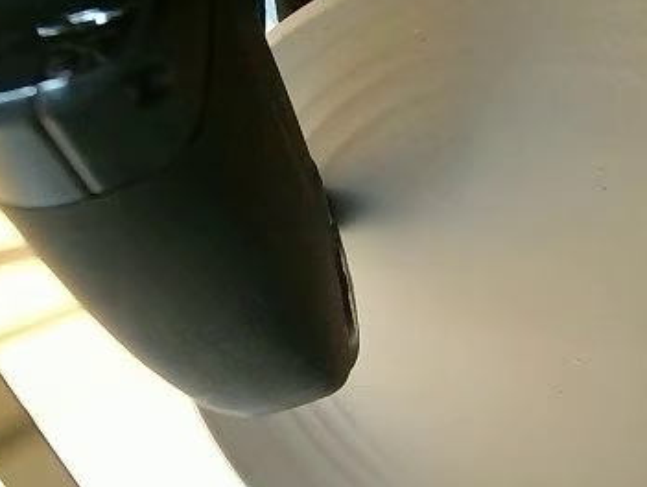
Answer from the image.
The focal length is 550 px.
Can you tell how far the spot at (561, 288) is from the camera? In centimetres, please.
11.7 centimetres
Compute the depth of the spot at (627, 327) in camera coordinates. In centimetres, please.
11.6 centimetres
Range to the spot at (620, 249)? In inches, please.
4.2 inches
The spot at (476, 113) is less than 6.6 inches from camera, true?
Yes
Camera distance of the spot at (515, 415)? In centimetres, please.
14.1 centimetres
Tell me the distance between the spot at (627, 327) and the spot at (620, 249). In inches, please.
0.8 inches
